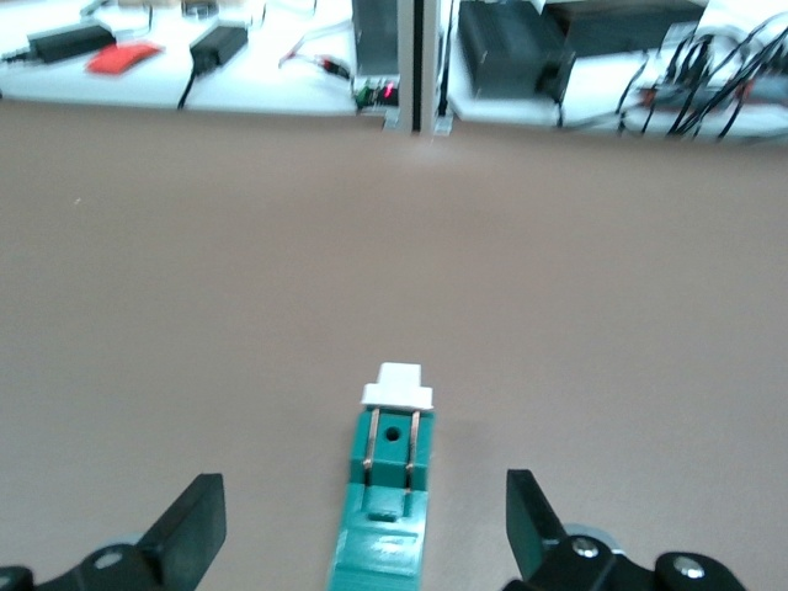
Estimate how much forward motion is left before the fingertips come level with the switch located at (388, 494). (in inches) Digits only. 2.9
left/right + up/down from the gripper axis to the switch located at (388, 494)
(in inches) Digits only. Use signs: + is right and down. [0.2, 1.7]
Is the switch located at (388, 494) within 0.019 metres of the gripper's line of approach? No.
